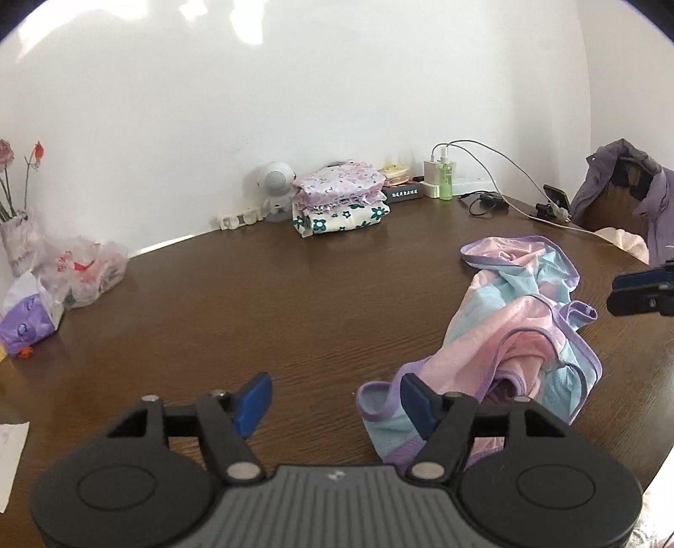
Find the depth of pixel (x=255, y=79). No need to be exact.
about 551 mm
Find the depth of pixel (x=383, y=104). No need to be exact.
about 658 mm
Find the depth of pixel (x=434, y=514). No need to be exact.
about 45 mm
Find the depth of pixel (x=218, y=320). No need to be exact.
about 365 mm
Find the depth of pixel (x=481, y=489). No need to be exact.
about 50 mm
